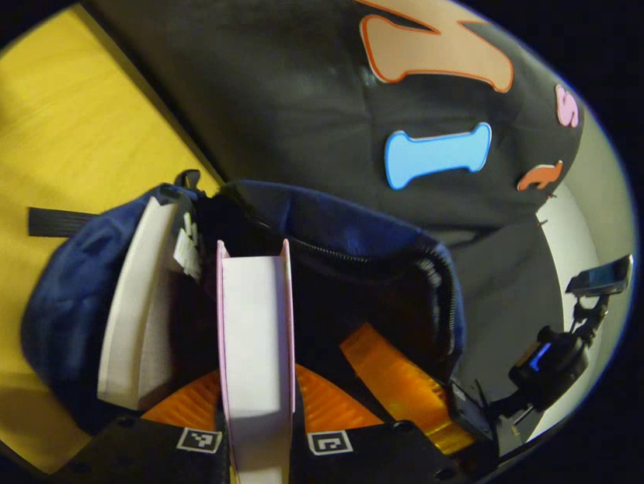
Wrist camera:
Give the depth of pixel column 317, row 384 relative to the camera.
0.109 meters

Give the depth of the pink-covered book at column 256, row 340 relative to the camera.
0.107 meters

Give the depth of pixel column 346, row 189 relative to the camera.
0.467 meters

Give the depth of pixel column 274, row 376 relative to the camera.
0.101 meters

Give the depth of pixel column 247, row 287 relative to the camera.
0.116 meters

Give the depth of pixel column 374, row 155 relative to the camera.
0.406 meters

